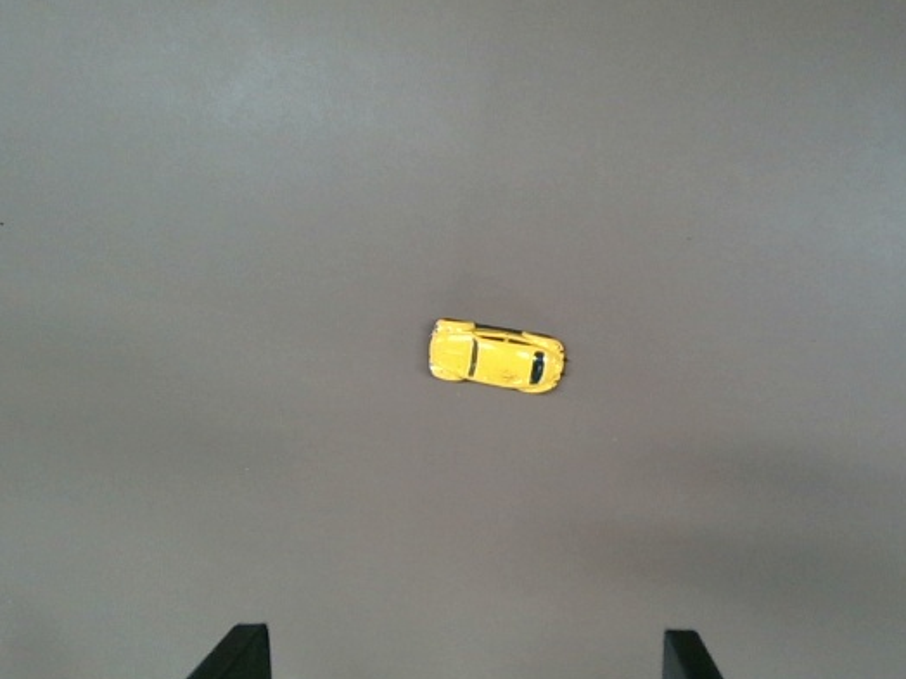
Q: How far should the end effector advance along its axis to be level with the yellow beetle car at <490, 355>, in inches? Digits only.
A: 13.9
